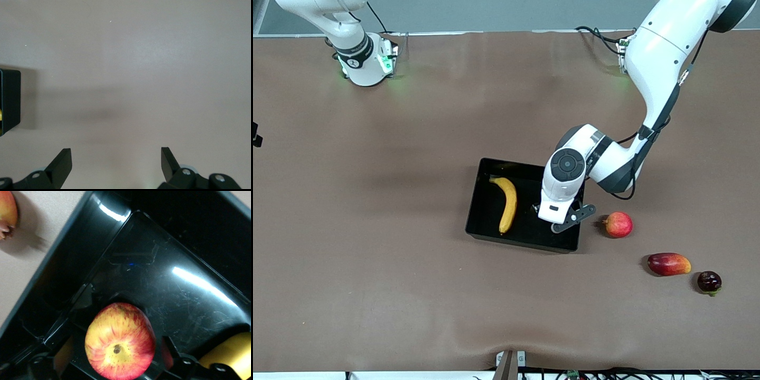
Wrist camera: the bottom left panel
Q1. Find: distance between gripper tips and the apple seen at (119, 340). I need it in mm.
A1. approximately 35 millimeters

